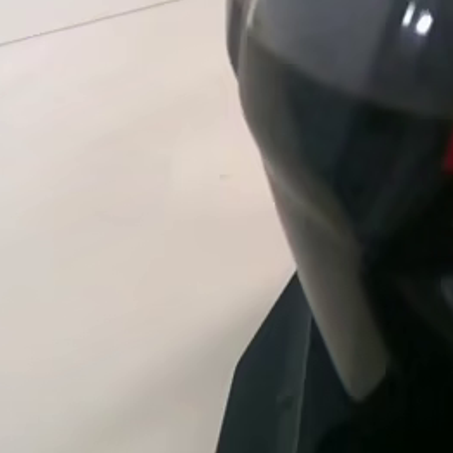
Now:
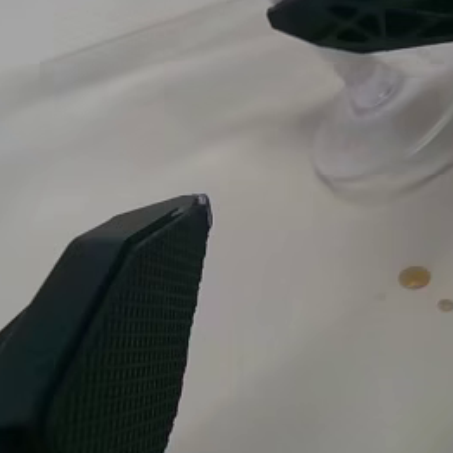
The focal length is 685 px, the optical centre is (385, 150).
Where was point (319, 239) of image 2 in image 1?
hidden
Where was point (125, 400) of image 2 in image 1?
on the gripper
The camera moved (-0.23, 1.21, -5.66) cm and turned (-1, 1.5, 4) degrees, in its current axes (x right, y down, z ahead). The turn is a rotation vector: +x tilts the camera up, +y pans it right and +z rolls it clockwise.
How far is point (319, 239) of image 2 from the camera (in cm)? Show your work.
Match in image 1: hidden, so can't triangulate
Estimated depth ≈ 22.5 cm
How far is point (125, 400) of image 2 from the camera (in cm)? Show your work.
Match in image 1: it moves with the camera, so can't triangulate
Estimated depth ≈ 7.1 cm
